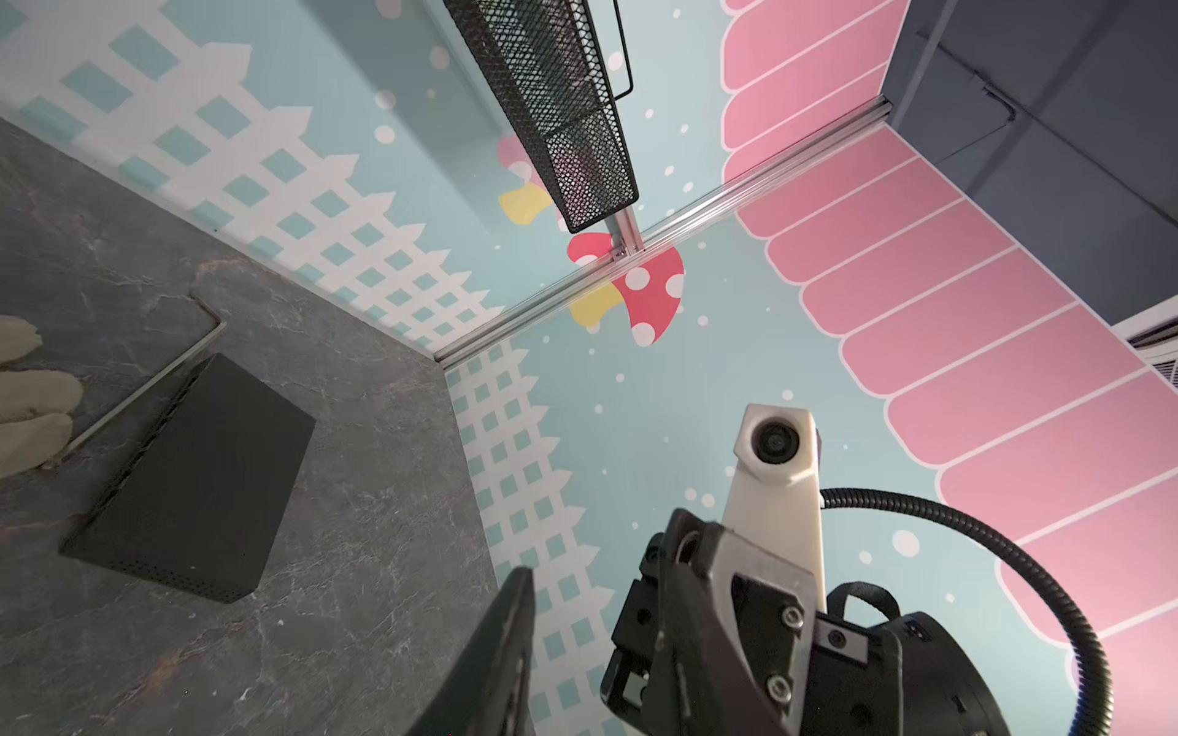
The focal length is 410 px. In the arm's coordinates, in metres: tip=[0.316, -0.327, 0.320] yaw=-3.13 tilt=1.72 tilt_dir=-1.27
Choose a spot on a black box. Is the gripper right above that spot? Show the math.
Black box: at (186, 517)
Where the gripper would land: below the picture
Offset right in the picture ≈ -0.063 m
Offset up in the picture ≈ 0.176 m
Picture right, in the arm's axes = (cos(yaw), sin(yaw)) = (cos(-3.13), sin(-3.13)) = (-1.000, -0.012)
Picture up, in the arm's axes = (-sin(yaw), cos(yaw)) = (0.012, -1.000)
Move = offset right · picture right + offset up · picture up = -0.063 · (-1.000, -0.012) + 0.176 · (0.012, -1.000) = (0.065, -0.175) m
Target = tip + move = (0.316, -0.327) + (0.065, -0.175) = (0.381, -0.502) m
Length of the move = √(0.065² + (-0.175)²) = 0.187 m
Lined up (within 0.02 m)? 0.187 ≥ 0.02, so no
